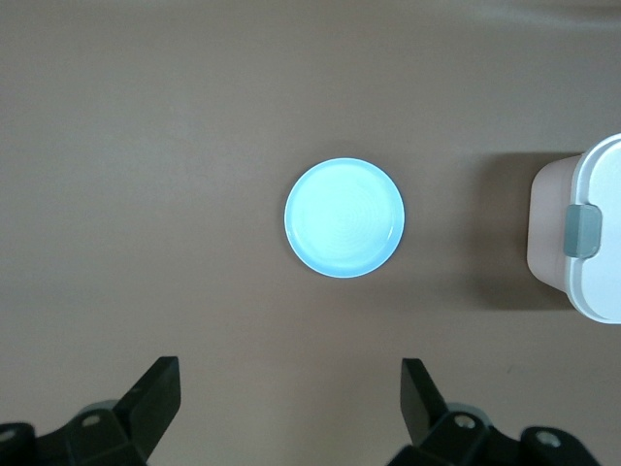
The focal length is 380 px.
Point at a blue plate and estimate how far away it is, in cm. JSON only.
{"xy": [344, 216], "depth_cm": 59.6}
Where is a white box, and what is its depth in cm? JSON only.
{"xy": [592, 243], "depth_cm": 45.4}
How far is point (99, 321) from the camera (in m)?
0.609
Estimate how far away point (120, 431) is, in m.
0.101
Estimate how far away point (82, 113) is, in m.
0.571
